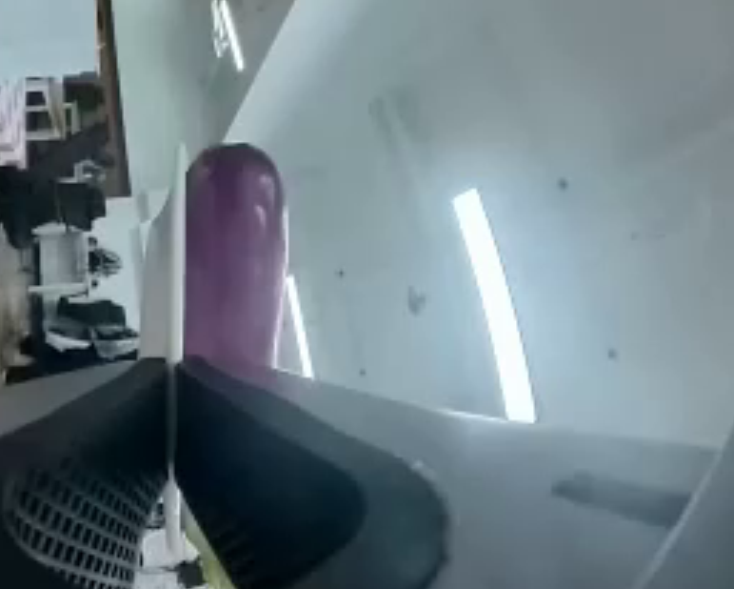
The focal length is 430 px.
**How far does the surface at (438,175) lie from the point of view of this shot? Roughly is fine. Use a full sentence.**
By my estimate, the surface at (438,175) is 3.7 m from the camera.

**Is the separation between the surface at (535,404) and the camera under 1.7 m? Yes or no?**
No

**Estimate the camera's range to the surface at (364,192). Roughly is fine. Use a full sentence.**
The z-distance from the camera to the surface at (364,192) is 4.4 m.

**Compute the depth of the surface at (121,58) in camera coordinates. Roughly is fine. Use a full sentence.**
Along the camera's viewing axis, the surface at (121,58) is 4.3 m out.

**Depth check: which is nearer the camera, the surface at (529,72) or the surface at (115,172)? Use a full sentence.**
Of the surface at (529,72) and the surface at (115,172), the lower depth value goes to the surface at (529,72).

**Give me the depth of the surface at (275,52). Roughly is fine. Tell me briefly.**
The surface at (275,52) is at a depth of 2.5 m.

